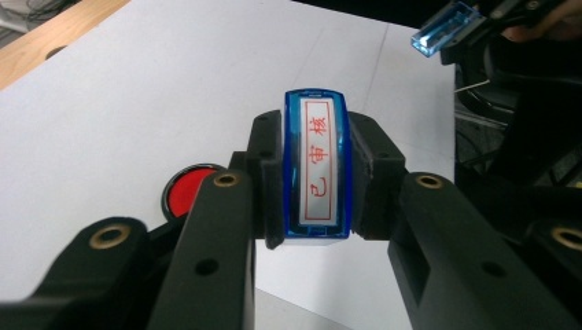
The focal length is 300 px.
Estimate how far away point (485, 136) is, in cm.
125.6
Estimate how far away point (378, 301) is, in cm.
23.1
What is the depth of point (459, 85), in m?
0.772
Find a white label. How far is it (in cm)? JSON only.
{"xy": [317, 206], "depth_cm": 9.8}
